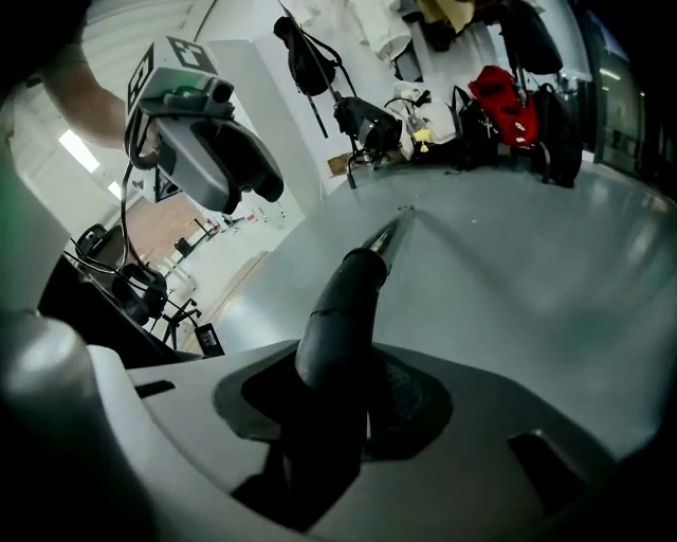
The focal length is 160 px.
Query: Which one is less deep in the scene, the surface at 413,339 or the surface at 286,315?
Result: The surface at 413,339
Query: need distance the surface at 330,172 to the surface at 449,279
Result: 57.4 in
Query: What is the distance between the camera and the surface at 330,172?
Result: 55.4 in
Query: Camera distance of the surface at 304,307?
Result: 16.4 in
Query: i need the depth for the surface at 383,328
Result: 11.9 in
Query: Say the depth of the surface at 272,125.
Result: 37.6 in
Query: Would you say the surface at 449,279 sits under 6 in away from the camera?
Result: No
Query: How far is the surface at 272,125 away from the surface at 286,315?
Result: 53.7 in
